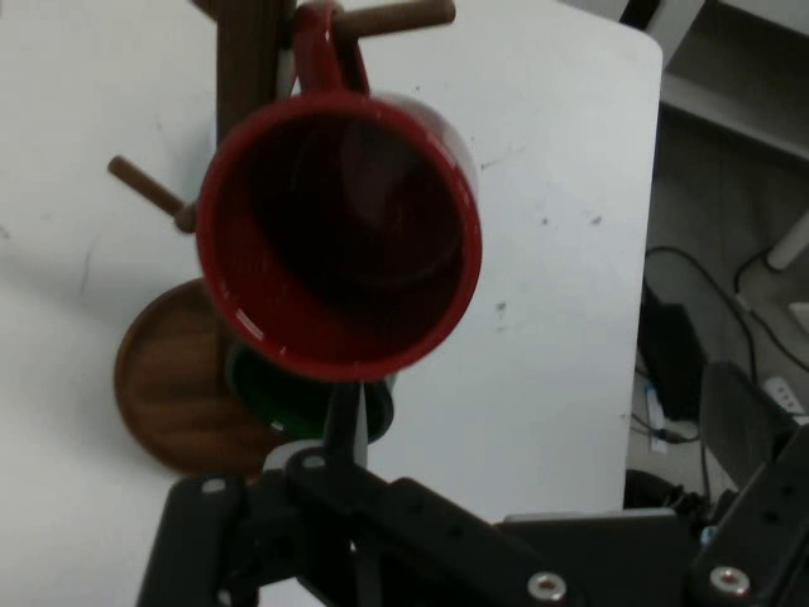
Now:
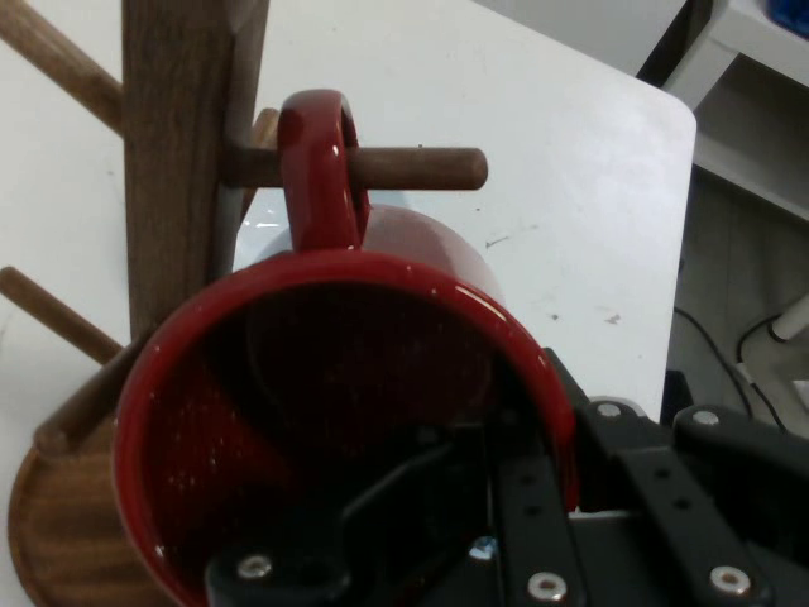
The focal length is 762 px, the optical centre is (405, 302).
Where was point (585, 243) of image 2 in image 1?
[568, 160]
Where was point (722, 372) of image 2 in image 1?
[721, 303]
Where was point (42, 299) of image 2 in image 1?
[144, 178]
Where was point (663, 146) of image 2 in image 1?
[633, 75]
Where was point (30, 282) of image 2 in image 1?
[134, 167]
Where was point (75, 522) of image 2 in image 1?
[168, 384]
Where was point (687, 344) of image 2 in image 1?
[686, 280]
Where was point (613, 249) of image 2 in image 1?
[593, 164]
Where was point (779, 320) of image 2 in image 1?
[773, 251]
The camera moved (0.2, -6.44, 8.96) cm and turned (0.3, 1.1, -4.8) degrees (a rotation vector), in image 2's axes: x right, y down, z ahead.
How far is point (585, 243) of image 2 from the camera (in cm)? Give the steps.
In image 1: (568, 160)
Lens distortion: small
Without the rotation = (568, 160) rotated by (-0.3, -1.1, 4.8) degrees = (564, 178)
Shift in y = 178 - 243 = -65 px
Pixels from centre = 178 - 302 = -124 px
Depth = (focal length * move down - pixels from centre * move ahead) / shift = (762 * (-6.44) - (-124) * 8.96) / (-65) = (-4907.28 - (-1111.04)) / (-65) = -3796.24 / (-65) = 58.4 cm
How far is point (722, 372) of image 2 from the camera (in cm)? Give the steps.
In image 1: (721, 303)
Lens distortion: small
Without the rotation = (721, 303) rotated by (-0.3, -1.1, 4.8) degrees = (703, 333)
Shift in y = 333 - 372 = -39 px
Pixels from centre = 333 - 302 = 31 px
Depth = (focal length * move down - pixels from centre * move ahead) / shift = (762 * (-6.44) - 31 * 8.96) / (-39) = (-4907.28 - 277.76) / (-39) = -5185.04 / (-39) = 132.9 cm
